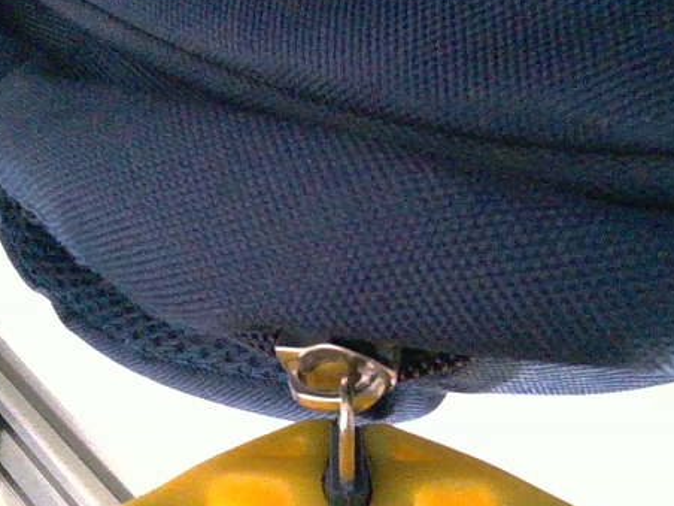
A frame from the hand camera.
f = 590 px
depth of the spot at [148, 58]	4.1 in.
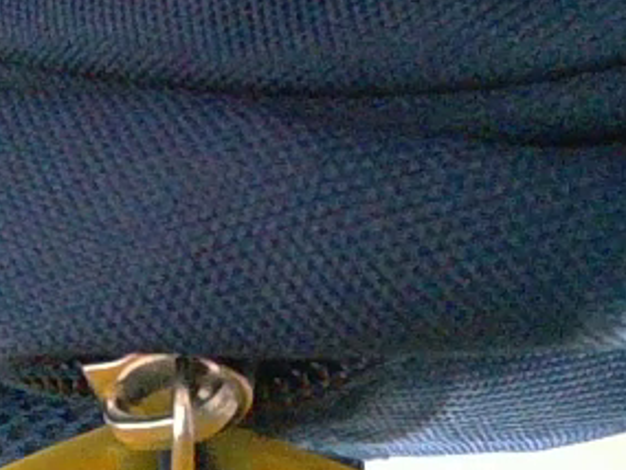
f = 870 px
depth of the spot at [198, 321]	2.8 in.
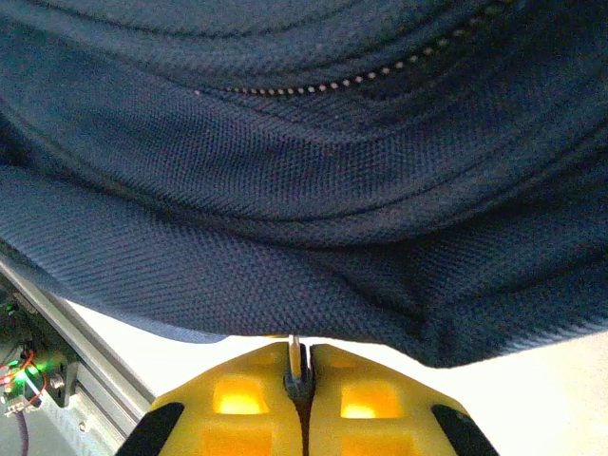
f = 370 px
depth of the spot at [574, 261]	2.8 in.
